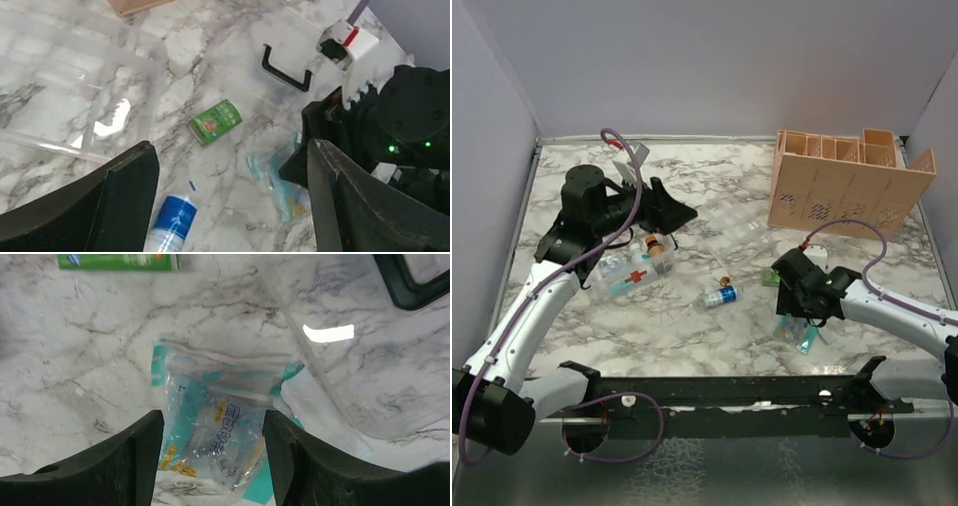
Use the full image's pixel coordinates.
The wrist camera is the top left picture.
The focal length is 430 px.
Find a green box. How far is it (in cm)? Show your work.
Position in the image: (216, 121)
Edges: (207, 108), (223, 134)
Span in the image = √((223 - 207)² + (134 - 108)²) = 31 px
Physical span ≈ 3.3 cm
Distance from the camera = focal length · physical span / span in the image = 430 · 3.3 / 31 = 45.8 cm
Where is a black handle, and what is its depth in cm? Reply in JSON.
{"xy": [284, 75], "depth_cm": 56.5}
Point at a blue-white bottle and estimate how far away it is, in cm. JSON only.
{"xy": [166, 227], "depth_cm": 39.5}
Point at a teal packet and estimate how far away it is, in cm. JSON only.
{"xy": [283, 199], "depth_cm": 51.4}
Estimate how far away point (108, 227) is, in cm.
9.8
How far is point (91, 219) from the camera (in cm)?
8.7
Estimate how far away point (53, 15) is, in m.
0.448
